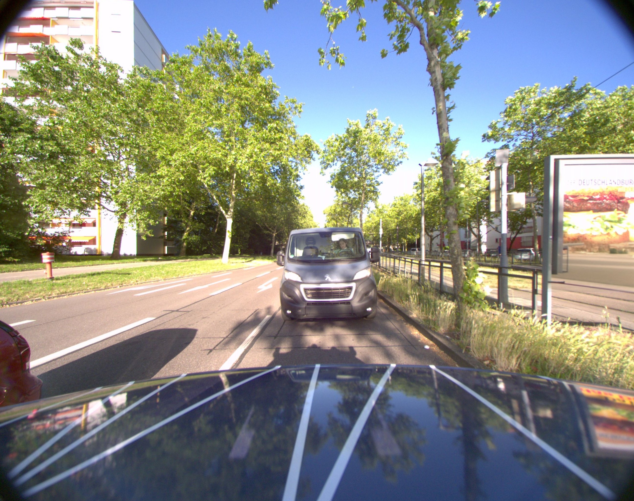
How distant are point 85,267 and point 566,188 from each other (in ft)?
78.0

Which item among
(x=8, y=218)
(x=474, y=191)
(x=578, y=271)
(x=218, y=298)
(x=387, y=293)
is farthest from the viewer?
(x=8, y=218)

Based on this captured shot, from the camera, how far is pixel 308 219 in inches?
2074

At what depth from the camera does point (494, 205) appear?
5.72m

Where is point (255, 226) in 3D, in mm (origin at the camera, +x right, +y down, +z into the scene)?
(-15291, -6478, 54671)

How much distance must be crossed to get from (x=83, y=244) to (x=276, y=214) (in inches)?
1210

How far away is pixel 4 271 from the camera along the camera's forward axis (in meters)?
12.1

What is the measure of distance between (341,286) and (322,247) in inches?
90.5

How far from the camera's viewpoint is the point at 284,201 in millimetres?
26367

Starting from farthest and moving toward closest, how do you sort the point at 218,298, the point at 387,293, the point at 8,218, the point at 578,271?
the point at 8,218, the point at 218,298, the point at 387,293, the point at 578,271

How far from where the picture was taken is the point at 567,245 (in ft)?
10.2

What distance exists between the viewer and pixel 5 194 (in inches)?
566

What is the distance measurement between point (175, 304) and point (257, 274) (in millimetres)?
9237

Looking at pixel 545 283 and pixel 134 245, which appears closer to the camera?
pixel 545 283

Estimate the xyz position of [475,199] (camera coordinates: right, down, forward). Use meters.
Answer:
(2.96, -1.00, 4.19)

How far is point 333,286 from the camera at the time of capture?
13.8ft

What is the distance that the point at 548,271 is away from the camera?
3.24 metres

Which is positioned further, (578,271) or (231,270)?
(231,270)

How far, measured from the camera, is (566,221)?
3.13 metres

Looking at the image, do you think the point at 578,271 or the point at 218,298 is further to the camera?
the point at 218,298

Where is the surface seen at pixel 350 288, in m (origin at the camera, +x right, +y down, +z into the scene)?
(0.62, 0.68, 4.25)

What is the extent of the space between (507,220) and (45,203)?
72.8ft

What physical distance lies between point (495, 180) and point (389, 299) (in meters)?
4.18
